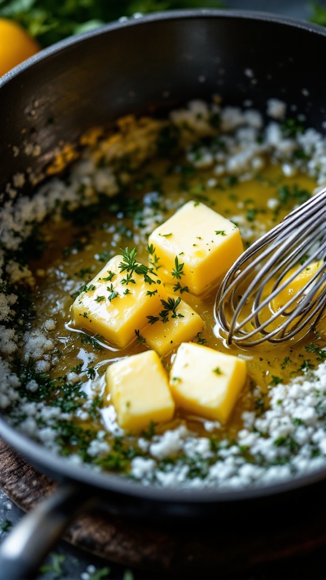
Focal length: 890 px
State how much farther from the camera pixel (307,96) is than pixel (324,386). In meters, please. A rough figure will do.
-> 0.06 metres
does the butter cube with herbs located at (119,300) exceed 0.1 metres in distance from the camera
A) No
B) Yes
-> B) Yes
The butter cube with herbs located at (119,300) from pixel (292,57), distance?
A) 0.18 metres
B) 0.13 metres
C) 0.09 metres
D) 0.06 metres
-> B) 0.13 metres
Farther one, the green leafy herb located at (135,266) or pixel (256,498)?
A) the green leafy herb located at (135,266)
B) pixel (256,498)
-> A) the green leafy herb located at (135,266)
